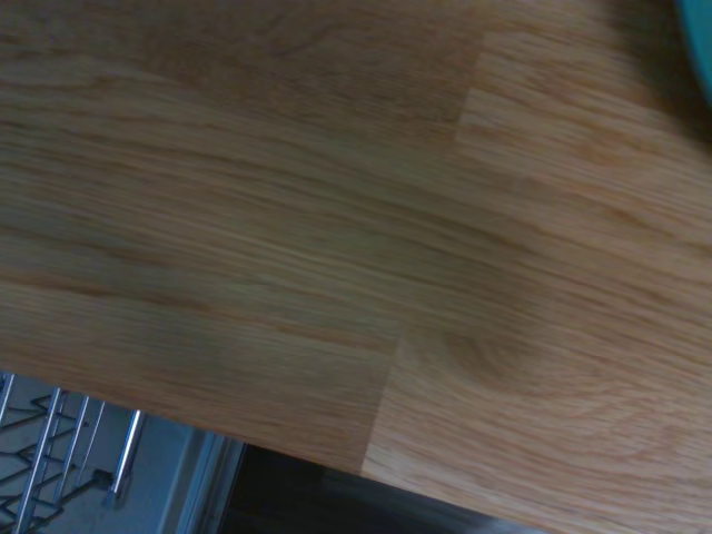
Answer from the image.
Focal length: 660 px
Could you estimate how far the point at (33,132) is from the camera (inches)? Answer in a sentence.
Answer: In this image, the depth of the point at (33,132) is roughly 10.0 inches.
At what distance from the camera does the point at (579,106) appear (inches)? Answer in a sentence.
Answer: Seen from the camera, the point at (579,106) lies at a depth of 9.9 inches.
need distance the point at (563,337) to the point at (402,94)
I need it in inches. Answer in a sentence.
Answer: Taking depth into account, the point at (563,337) and the point at (402,94) are 4.3 inches apart.
I want to know how far the point at (563,337) is from the camera. I need it in inches. Answer in a sentence.
Answer: Looking through the camera, the point at (563,337) is about 9.9 inches away.
Estimate the distance from the camera to the point at (172,353). I need it in inches. Answer in a sentence.
Answer: The distance from the camera to the point at (172,353) comes out to 10.0 inches.
depth of the point at (402,94)
I need it in inches. Answer in a sentence.
Answer: Seen from the camera, the point at (402,94) lies at a depth of 9.9 inches.
Under 4.6 inches from the camera, the point at (322,55)? (yes/no)
Answer: No.
Straight-line distance, the point at (33,132) to the point at (579,106) (inches)? Answer in a sentence.
Answer: A straight line from the point at (33,132) to the point at (579,106) would be 8.1 inches long.
